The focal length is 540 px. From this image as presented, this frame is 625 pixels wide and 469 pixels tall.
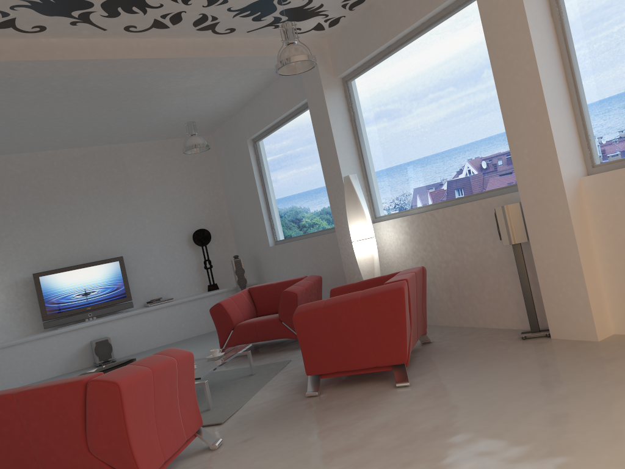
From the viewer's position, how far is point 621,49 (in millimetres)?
3770

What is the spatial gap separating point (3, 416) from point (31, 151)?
22.7 feet

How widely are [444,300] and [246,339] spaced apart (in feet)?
7.50

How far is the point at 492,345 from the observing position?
4.49 meters

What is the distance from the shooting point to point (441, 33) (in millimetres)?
5131

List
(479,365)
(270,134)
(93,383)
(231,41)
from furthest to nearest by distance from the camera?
1. (270,134)
2. (231,41)
3. (479,365)
4. (93,383)

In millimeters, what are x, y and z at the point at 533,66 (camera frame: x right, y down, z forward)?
(1636, -1244, 4003)

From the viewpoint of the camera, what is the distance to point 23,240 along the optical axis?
8.52m

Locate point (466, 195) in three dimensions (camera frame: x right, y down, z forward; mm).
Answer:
(1485, -381, 5237)

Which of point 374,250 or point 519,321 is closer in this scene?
point 519,321

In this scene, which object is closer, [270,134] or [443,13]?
[443,13]

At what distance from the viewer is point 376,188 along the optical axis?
6.42 meters

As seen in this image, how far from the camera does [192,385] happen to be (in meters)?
3.52

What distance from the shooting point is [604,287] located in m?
4.06

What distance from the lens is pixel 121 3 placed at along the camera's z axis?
15.2 feet

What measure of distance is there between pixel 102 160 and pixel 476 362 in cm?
740

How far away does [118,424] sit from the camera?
2.71 m

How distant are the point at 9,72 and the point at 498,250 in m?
4.80

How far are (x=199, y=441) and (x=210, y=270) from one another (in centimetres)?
616

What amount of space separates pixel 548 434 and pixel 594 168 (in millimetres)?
2256

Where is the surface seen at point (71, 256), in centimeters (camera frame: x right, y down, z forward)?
(-394, 35, 883)

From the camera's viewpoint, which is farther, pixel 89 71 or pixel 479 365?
pixel 89 71

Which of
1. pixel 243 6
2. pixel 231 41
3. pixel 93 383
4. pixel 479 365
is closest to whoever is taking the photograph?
pixel 93 383
